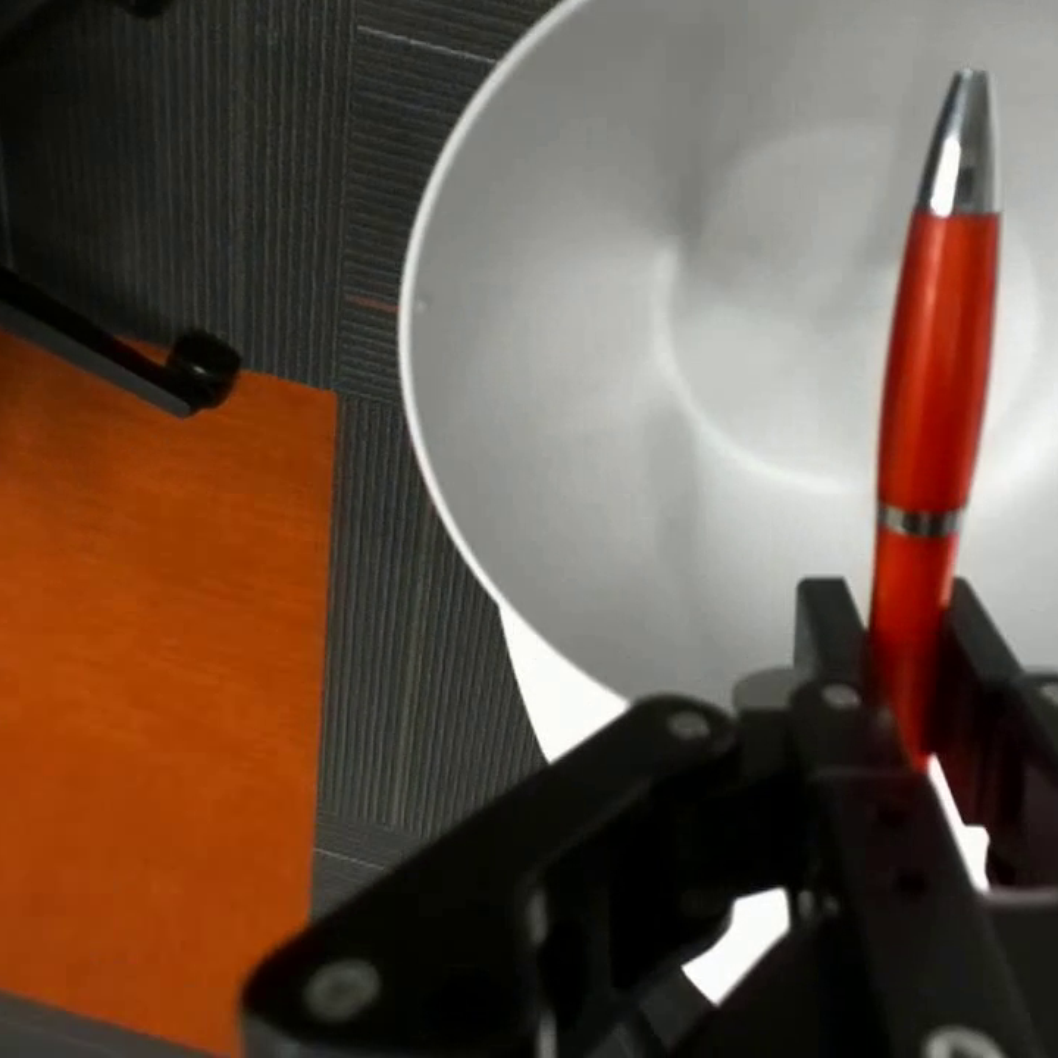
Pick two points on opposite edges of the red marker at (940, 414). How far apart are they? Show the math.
Actual span ≈ 1.3 cm
Edge pixels: (881, 407), (982, 420)
Span in pixels = √((982 - 881)² + (420 - 407)²) = 102 px
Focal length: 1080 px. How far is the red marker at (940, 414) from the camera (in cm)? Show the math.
Depth = focal length × actual span / span in pixels = 1080 × 1.3 / 102 = 13.8 cm
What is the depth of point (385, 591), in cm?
120.0
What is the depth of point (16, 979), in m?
1.693
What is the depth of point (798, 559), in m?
0.275
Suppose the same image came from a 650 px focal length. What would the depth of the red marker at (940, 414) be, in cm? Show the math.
Depth = focal length × actual span / span in pixels = 650 × 1.3 / 102 = 8.3 cm
